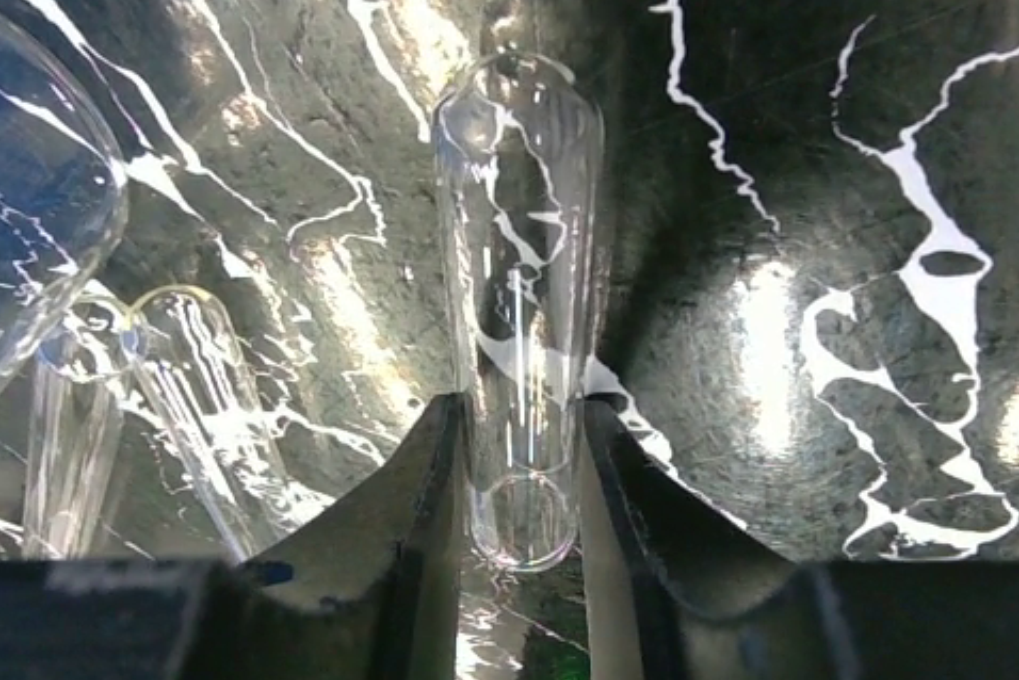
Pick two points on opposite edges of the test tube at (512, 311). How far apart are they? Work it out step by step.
Actual span ≈ 2.2 cm
Edges: (450, 311), (593, 311)
Span in the image = 593 − 450 = 143 px
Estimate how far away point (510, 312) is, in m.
0.12
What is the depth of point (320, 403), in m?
0.17
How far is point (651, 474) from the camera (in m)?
0.10
